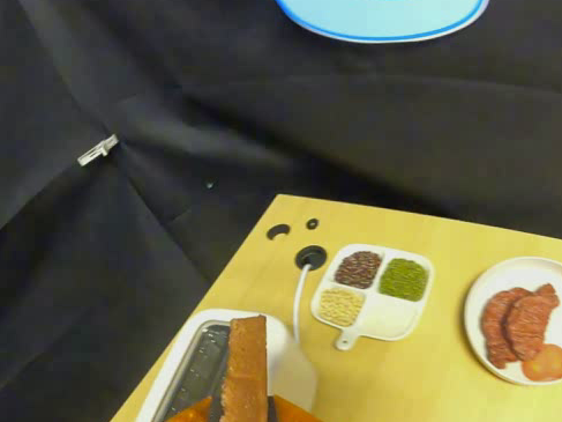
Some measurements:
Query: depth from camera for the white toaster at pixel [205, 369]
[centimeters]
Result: 32.9 cm
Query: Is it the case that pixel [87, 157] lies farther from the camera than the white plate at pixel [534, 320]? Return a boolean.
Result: true
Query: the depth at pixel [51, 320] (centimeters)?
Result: 71.0 cm
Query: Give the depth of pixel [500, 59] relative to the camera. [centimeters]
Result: 37.3 cm
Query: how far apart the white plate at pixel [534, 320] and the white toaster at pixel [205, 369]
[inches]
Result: 16.0 in
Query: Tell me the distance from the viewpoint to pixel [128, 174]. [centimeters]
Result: 87.4 cm
